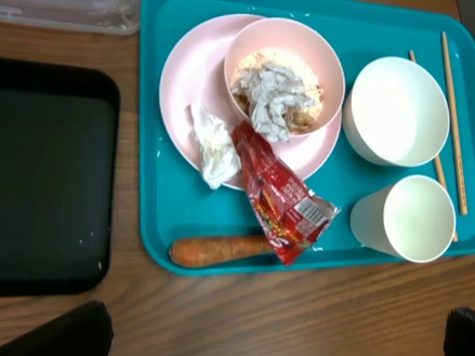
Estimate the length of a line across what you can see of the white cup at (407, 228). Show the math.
Real size ≈ 7.5 cm
Opposite edges: (388, 187), (424, 262)
Size in pixels = √((424 - 388)² + (262 - 187)²) = 83 px
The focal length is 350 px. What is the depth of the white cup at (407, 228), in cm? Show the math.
Depth = focal length × real size / size in pixels = 350 × 7.5 / 83 = 31.6 cm
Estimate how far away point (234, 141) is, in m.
0.332
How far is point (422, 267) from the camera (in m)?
0.407
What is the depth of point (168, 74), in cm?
32.9
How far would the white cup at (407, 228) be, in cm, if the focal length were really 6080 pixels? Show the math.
Depth = focal length × real size / size in pixels = 6080 × 7.5 / 83 = 549.4 cm
